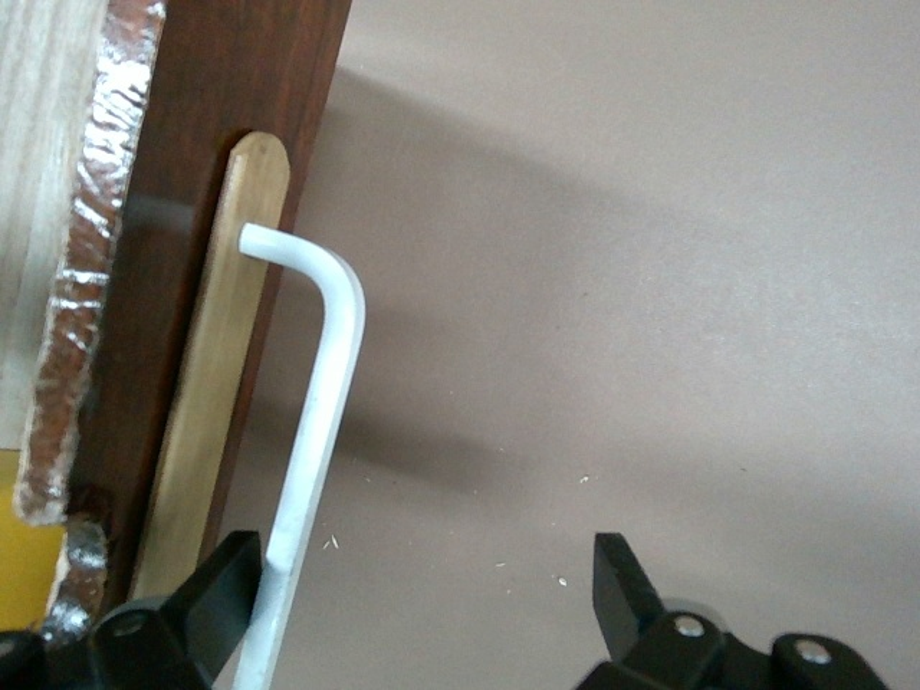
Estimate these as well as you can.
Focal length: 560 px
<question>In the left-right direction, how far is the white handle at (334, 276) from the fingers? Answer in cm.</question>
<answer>Left 1.9 centimeters</answer>
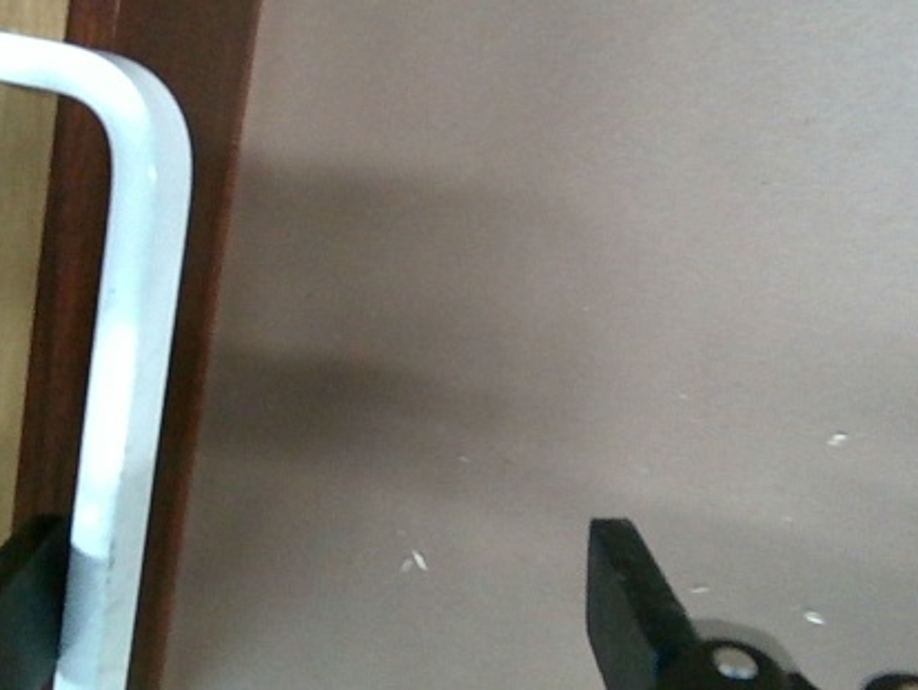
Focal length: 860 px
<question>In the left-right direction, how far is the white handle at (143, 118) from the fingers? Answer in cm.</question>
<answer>Left 2.7 centimeters</answer>
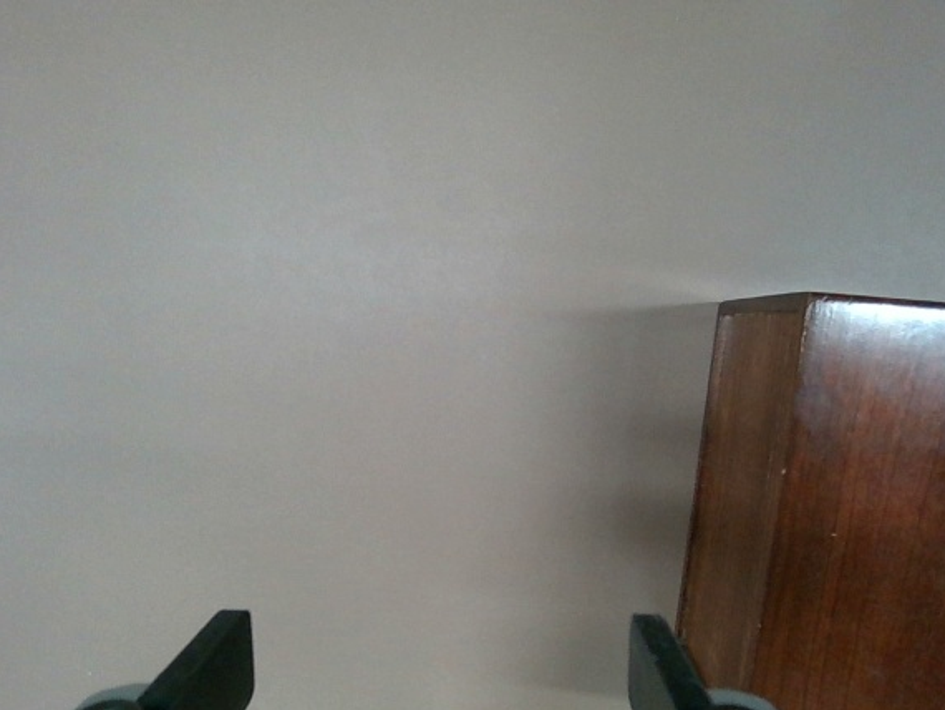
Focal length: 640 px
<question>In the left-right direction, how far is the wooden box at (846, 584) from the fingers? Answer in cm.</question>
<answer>Right 24.5 centimeters</answer>
